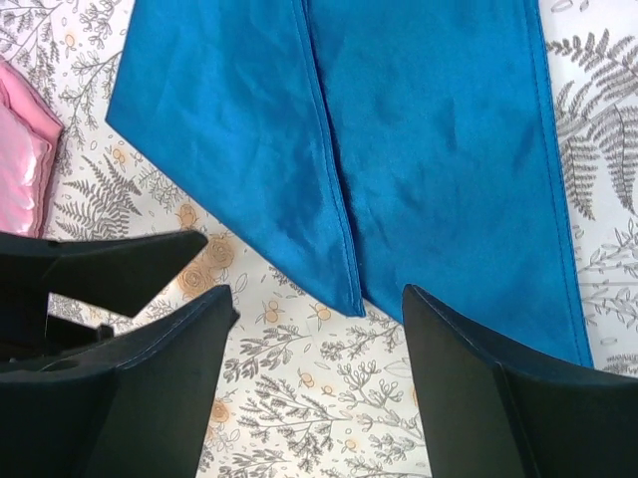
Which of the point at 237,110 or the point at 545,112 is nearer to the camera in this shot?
the point at 545,112

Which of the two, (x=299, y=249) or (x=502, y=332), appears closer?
(x=502, y=332)

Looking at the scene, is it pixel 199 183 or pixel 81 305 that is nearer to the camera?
pixel 199 183

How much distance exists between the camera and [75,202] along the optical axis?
370 millimetres

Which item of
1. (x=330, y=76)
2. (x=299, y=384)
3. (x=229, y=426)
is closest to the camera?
(x=330, y=76)

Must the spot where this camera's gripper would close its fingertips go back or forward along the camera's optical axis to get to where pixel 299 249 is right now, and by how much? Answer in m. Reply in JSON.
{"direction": "forward", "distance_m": 0.130}

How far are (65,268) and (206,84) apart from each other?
151 millimetres

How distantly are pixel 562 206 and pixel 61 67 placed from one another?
1.270ft

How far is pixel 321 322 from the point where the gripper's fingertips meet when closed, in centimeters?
15.9

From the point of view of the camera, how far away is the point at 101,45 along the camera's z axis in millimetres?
300

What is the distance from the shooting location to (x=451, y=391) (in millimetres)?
96

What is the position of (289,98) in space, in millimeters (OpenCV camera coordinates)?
(-19, -94, 252)

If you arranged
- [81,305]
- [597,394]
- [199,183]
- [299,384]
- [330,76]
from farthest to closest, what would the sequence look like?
[81,305], [299,384], [199,183], [330,76], [597,394]

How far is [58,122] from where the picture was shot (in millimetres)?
341

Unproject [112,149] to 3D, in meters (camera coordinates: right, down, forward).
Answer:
(-0.176, -0.080, 0.331)

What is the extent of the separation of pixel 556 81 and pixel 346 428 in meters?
0.29

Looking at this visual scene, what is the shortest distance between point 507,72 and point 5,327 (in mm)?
282

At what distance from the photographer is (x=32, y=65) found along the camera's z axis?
33.5 centimetres

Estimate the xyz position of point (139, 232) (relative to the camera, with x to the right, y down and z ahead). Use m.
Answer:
(-0.161, -0.010, 0.349)

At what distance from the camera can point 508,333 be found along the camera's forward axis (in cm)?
24.3

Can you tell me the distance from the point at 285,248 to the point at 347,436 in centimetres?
17.3

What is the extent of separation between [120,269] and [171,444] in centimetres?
16.5

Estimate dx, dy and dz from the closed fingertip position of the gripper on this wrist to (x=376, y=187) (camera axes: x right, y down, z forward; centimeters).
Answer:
(3.8, -5.5, 10.0)

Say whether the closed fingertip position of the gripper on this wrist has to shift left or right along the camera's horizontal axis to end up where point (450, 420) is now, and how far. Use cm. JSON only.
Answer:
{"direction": "right", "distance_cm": 3.4}

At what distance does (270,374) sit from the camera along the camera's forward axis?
0.34 meters

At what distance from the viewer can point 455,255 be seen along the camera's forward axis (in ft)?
0.80

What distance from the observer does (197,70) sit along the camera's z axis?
0.893 ft
